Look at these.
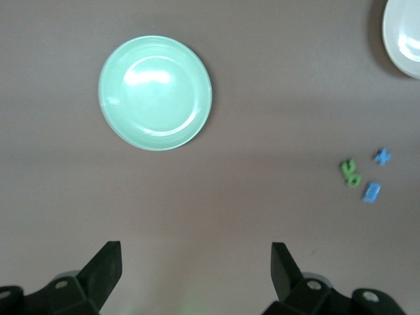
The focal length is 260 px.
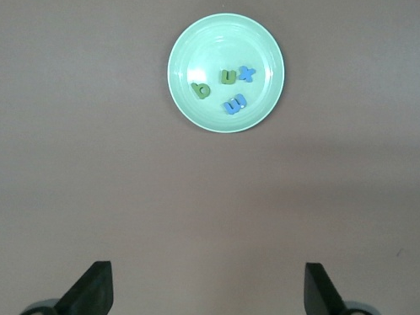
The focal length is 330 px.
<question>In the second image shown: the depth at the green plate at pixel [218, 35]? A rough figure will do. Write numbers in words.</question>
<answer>fifty-six centimetres</answer>
